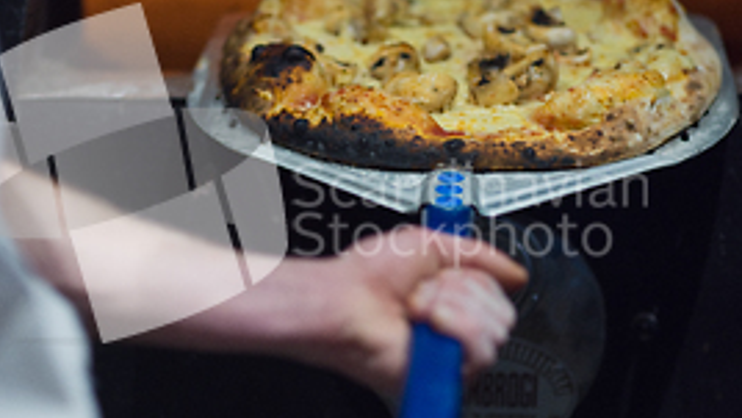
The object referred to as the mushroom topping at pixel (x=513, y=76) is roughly 5.6 cm long.
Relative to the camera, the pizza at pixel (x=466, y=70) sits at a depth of 119.5 cm.
